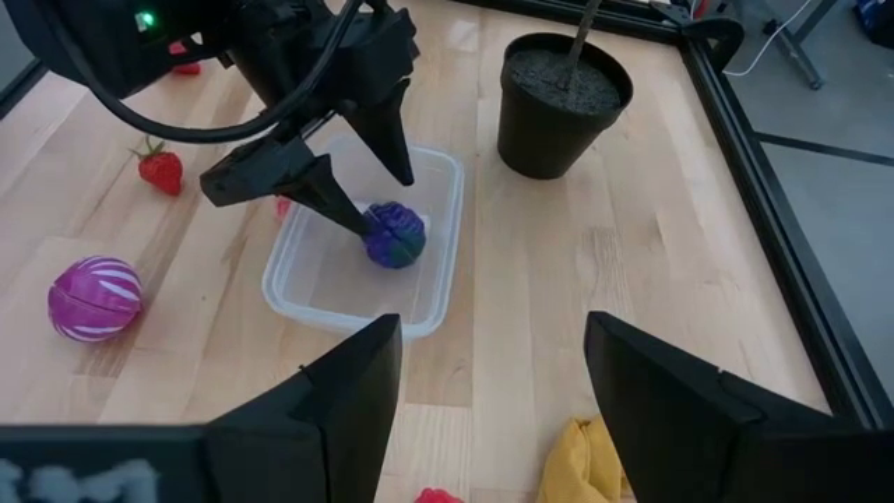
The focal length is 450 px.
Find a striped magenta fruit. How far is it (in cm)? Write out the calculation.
Position in the image: (94, 299)
Edges: (65, 271), (121, 327)
Size in the image = √((121 - 65)² + (327 - 271)²) = 79 px
Actual size ≈ 4.7 cm
Depth = focal length · actual size / size in the image = 450 · 4.7 / 79 = 26.8 cm
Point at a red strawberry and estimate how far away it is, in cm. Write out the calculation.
Position in the image: (159, 162)
Edges: (146, 181), (172, 154)
Size in the image = √((172 - 146)² + (181 - 154)²) = 37 px
Actual size ≈ 3.0 cm
Depth = focal length · actual size / size in the image = 450 · 3.0 / 37 = 36.5 cm
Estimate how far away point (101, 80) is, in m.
0.20
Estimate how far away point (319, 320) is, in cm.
28.3
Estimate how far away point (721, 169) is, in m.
0.52
